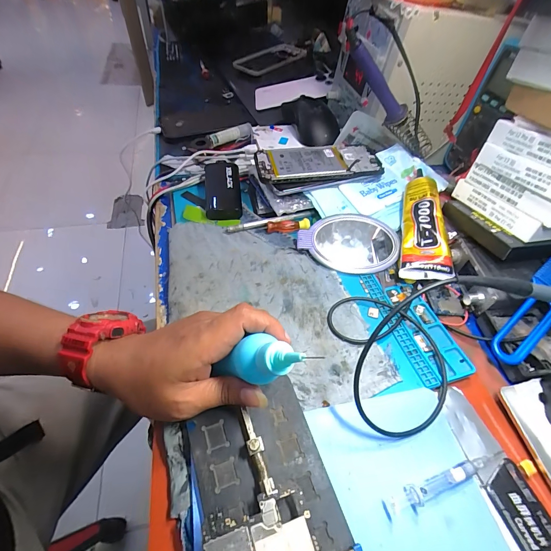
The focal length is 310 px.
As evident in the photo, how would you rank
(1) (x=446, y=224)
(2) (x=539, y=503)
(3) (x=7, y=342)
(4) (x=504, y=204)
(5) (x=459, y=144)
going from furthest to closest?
(5) (x=459, y=144) > (1) (x=446, y=224) > (4) (x=504, y=204) > (3) (x=7, y=342) > (2) (x=539, y=503)

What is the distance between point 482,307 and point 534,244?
0.085m

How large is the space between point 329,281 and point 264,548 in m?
0.241

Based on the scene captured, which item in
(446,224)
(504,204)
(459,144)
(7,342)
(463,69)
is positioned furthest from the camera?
(459,144)

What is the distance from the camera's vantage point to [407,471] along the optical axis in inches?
9.34

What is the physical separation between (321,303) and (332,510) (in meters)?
0.180

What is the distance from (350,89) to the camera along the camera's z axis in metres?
0.502

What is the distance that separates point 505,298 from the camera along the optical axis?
317mm

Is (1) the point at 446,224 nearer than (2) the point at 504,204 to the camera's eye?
No

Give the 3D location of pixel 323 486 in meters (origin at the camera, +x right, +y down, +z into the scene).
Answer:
(0.035, 0.151, 0.223)

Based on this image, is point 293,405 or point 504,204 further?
point 504,204

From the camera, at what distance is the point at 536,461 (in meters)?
0.247

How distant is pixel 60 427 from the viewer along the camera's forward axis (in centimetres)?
44.0

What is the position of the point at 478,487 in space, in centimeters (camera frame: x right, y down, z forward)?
(15.3, 16.0, 23.5)

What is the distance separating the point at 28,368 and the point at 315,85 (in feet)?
2.205

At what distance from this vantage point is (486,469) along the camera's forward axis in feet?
0.801

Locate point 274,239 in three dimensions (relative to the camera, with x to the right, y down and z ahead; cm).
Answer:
(-0.2, -4.5, 39.2)

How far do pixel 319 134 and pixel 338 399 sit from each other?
0.386m

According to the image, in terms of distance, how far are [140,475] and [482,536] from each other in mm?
960

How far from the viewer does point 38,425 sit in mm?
415

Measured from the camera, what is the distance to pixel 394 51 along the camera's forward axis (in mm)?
401

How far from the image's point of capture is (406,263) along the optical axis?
0.349m

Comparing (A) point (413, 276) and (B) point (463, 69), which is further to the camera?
(B) point (463, 69)
